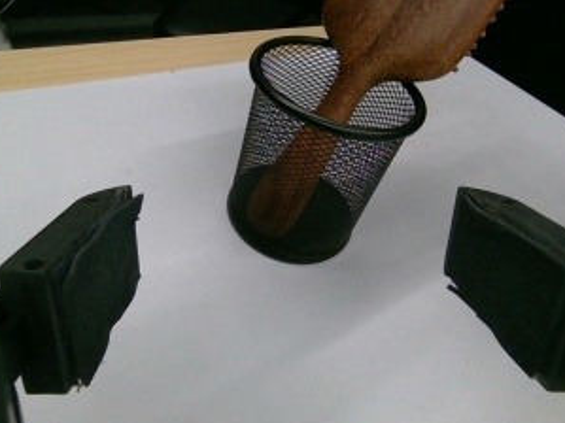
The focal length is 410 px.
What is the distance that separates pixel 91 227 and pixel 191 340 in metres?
0.137

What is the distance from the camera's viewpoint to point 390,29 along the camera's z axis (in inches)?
7.88

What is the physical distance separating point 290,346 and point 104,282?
0.146 metres

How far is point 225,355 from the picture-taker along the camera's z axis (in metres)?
0.197

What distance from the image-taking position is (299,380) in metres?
0.197

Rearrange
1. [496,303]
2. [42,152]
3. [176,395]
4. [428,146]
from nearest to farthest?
[496,303] → [176,395] → [42,152] → [428,146]

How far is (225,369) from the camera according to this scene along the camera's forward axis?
192 mm

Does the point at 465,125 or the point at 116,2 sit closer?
the point at 465,125

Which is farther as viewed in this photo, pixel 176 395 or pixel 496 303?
pixel 176 395

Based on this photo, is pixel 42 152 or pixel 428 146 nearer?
pixel 42 152

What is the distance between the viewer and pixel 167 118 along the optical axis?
312 mm

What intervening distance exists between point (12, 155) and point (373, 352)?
24.6 cm

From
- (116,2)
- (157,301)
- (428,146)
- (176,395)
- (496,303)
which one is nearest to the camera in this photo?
(496,303)

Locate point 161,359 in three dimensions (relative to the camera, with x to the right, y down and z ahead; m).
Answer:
(-0.056, 0.069, 0.188)

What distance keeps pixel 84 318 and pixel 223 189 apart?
0.675ft

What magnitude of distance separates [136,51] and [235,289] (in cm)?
29.6

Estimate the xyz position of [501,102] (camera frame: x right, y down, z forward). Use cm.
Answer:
(24.7, -12.3, 47.1)

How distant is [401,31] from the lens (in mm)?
199

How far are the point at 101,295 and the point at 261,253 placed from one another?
168mm

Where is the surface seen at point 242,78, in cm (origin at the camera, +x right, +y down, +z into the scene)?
(-3.7, -12.2, 37.4)

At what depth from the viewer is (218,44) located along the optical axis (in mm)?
453

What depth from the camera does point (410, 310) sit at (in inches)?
9.49

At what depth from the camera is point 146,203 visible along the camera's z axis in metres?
0.249
